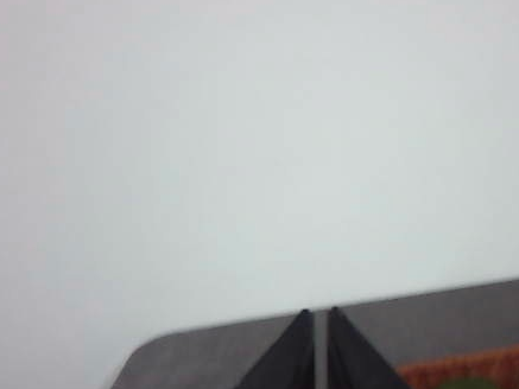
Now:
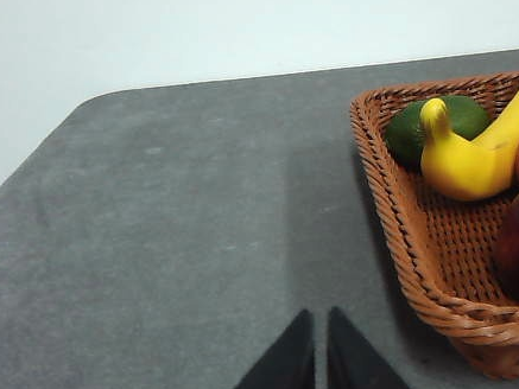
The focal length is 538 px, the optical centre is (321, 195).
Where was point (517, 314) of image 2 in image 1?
out of view
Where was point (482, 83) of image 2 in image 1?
[498, 360]
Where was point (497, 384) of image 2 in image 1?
out of view
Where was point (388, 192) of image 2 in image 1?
out of view
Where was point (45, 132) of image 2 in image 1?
[98, 375]
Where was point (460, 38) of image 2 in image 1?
[472, 270]
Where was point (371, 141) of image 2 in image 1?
out of view
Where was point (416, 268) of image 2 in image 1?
out of view
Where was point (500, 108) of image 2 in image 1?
[517, 380]
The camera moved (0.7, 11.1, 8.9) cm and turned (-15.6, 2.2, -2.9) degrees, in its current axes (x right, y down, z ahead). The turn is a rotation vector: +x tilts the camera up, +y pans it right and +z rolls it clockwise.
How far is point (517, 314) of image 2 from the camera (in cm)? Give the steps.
In image 1: out of view, so can't triangulate
Estimated depth ~ 21.3 cm
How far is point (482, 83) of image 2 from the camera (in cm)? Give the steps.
In image 1: (498, 360)
Lens distortion: small
Without the rotation = (498, 360) rotated by (15.6, -2.2, 2.9) degrees = (463, 215)
Parallax in y = 215 - 83 = 132 px
Pixels from centre = 215 - 195 = 20 px
Depth = (focal length * move down - pixels from centre * move ahead) / parallax = (538 * 11.1 - 20 * 8.9) / 132 = (5971.8 - 178) / 132 = 5793.8 / 132 = 43.9 cm
